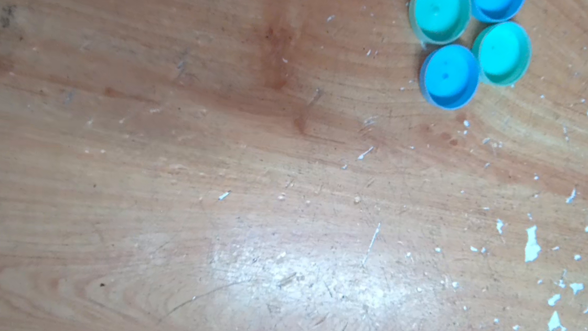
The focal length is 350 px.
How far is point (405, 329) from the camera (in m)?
0.191
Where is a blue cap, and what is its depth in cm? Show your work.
Pixel: (449, 74)
Edges: (419, 77), (479, 77)
Apparent size = 479 − 419 = 60 px
True size ≈ 2.8 cm
Depth = focal length × true size / apparent size = 350 × 2.8 / 60 = 16.3 cm
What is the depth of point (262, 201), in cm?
16.1
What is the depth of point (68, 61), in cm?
13.5
